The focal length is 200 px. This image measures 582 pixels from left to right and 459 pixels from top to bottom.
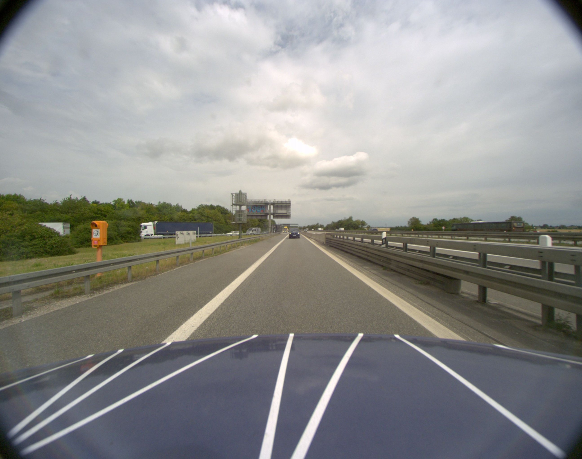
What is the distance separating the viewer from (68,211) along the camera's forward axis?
4581 cm

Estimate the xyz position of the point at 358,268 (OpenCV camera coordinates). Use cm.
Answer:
(271, 151, 836)

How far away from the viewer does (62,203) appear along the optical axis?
46.6m

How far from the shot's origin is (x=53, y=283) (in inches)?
176

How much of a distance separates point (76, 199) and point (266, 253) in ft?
194

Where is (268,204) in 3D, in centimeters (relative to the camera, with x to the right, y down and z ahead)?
(-752, -848, 6446)

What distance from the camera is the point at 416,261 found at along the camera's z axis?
5709mm

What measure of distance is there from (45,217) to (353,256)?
65.9 meters

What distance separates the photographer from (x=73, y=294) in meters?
5.60

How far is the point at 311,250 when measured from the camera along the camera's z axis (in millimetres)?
15523

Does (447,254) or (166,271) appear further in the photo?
(166,271)

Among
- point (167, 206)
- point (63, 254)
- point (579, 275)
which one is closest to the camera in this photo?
point (579, 275)

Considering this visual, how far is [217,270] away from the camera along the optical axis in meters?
8.43

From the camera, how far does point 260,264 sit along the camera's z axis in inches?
384

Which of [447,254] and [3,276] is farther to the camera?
[3,276]

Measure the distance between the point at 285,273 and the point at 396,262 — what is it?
3.75 metres

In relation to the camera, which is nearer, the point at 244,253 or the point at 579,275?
the point at 579,275

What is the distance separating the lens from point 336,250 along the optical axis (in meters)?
14.9

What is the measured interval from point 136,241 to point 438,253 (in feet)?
139

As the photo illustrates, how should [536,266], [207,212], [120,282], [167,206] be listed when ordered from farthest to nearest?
[167,206] > [207,212] > [120,282] > [536,266]

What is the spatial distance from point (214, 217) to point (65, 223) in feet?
108

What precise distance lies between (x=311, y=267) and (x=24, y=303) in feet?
27.5

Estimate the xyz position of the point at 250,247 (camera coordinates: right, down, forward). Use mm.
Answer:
(-3911, 1463, 19330)
